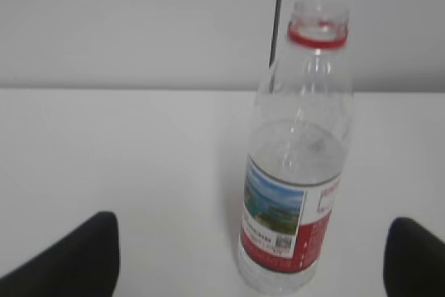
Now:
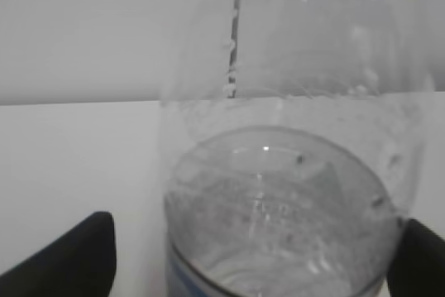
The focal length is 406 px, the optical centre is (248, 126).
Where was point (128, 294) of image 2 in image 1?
[208, 209]
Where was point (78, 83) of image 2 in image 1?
[162, 74]
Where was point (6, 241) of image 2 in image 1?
[134, 176]
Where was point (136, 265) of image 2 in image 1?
[211, 195]
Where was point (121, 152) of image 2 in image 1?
[195, 126]
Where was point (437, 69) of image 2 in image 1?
[437, 70]
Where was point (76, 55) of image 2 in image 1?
[162, 54]
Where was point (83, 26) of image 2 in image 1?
[168, 34]
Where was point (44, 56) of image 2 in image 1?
[140, 54]
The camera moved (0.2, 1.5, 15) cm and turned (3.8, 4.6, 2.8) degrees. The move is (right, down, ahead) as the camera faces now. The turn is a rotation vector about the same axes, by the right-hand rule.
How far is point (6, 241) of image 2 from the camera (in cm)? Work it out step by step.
Same point in image 1: (134, 176)
Lens distortion: small
Corrected for the turn = (134, 176) rotated by (-3.8, -4.6, -2.8) degrees = (100, 212)
Disparity in x = 100 − 6 = 94 px
Pixels from centre = 100 − 248 = -148 px
Depth = (focal length × move right − pixels from centre × move ahead) ÷ disparity = (406 × 0.2 − (-148) × 15) ÷ 94 = (81.2 − (-2220)) ÷ 94 = 2301.2 ÷ 94 = 24.5 cm
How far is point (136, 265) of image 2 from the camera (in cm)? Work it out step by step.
Same point in image 1: (211, 195)
Lens distortion: small
Corrected for the turn = (211, 195) rotated by (-3.8, -4.6, -2.8) degrees = (181, 227)
Disparity in x = 181 − 136 = 45 px
Pixels from centre = 181 − 248 = -67 px
Depth = (focal length × move right − pixels from centre × move ahead) ÷ disparity = (406 × 0.2 − (-67) × 15) ÷ 45 = (81.2 − (-1005)) ÷ 45 = 1086.2 ÷ 45 = 24.1 cm
